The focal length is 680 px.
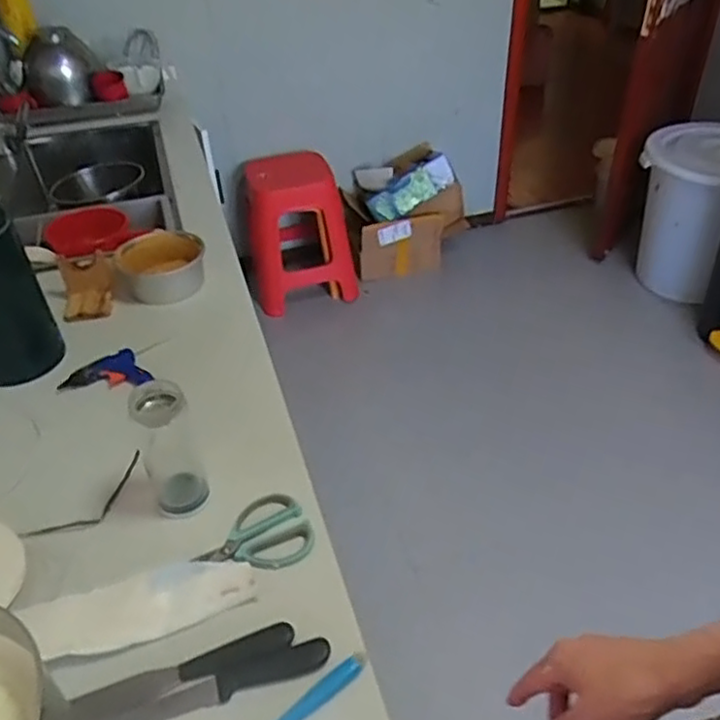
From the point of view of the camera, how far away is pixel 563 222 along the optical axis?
2.793 meters

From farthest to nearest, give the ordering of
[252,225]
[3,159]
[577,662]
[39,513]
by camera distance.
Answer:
[252,225] > [3,159] > [39,513] > [577,662]

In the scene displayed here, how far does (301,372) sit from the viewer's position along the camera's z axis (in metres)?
2.484

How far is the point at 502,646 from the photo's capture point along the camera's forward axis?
1.909m

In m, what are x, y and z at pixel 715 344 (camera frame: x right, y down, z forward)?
(1.245, -0.053, 2.381)

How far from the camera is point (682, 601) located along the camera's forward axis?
220.5cm

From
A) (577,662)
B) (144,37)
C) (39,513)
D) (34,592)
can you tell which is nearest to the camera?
(577,662)

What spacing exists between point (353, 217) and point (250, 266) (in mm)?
427

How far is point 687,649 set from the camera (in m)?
0.456

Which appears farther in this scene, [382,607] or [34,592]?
[382,607]

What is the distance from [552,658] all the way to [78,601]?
1.641 ft

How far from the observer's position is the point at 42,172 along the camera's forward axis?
196.2 centimetres

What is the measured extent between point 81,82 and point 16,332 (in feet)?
3.889

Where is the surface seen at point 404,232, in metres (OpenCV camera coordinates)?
(0.169, -0.488, 2.600)

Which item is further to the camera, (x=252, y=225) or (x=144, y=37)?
(x=252, y=225)

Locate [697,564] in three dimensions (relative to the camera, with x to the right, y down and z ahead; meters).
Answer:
(1.091, 0.661, 2.200)

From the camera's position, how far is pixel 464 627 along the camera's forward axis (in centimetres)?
191.8

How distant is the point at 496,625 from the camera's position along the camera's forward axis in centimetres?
190.5

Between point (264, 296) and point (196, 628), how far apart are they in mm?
1921

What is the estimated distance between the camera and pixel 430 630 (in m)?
1.904

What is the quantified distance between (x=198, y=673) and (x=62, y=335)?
0.682 metres

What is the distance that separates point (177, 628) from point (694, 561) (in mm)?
1978

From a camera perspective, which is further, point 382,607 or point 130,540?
point 382,607
